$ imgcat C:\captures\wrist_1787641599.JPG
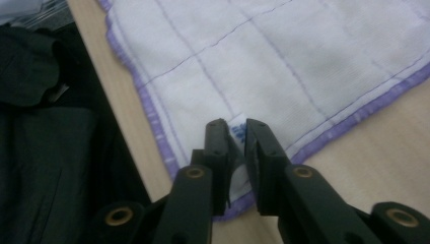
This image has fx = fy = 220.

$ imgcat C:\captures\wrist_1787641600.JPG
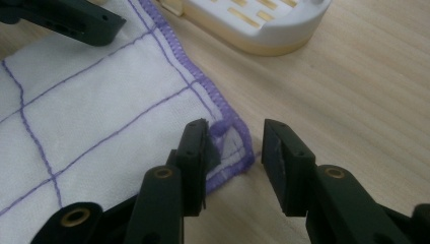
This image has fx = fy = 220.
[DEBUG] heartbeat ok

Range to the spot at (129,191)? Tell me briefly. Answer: The camera is 3.6 inches from the spot at (129,191).
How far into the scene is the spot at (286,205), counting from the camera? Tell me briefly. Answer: The depth is 2.9 inches.
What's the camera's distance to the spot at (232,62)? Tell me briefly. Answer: That's 5.4 inches.
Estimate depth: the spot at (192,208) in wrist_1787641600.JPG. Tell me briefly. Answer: The spot at (192,208) in wrist_1787641600.JPG sits about 2.8 inches away.
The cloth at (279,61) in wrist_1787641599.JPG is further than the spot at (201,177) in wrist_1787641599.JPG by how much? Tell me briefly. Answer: Close to 2.7 inches.
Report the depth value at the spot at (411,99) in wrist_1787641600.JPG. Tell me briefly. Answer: Somewhere near 4.9 inches.
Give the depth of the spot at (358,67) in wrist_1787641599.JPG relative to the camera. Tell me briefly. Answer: About 4.9 inches from the camera.
